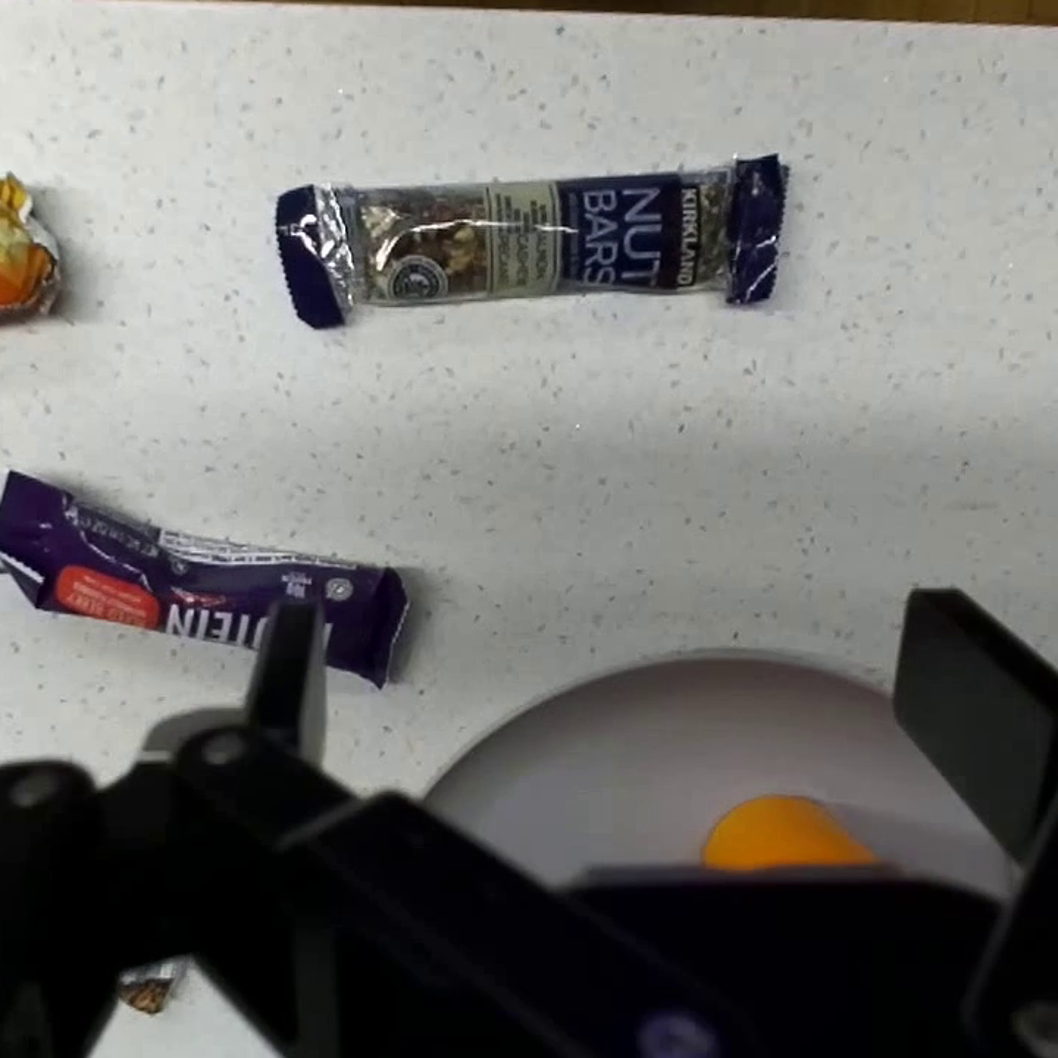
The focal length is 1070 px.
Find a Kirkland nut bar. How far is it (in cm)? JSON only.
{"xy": [666, 232], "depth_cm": 34.1}
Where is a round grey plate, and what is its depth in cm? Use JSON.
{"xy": [600, 781], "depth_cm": 42.0}
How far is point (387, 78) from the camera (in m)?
0.342
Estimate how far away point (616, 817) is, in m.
0.425
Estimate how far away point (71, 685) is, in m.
0.404
